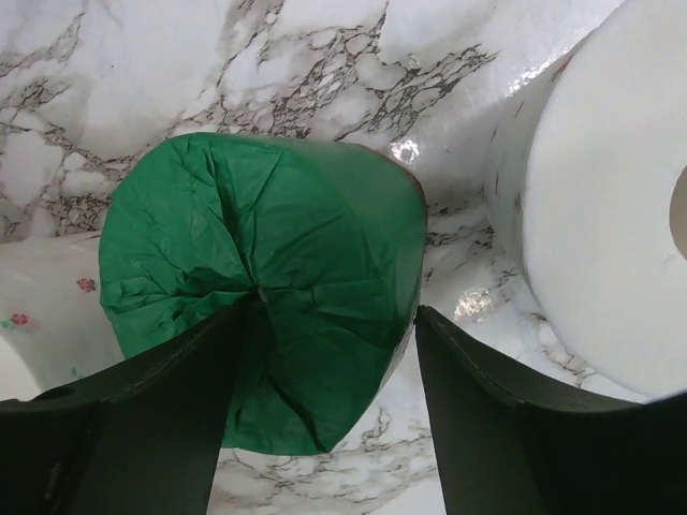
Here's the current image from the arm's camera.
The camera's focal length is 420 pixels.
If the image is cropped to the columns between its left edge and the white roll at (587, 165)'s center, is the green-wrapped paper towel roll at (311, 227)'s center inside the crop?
yes

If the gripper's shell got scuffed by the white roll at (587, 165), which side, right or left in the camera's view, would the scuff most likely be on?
right

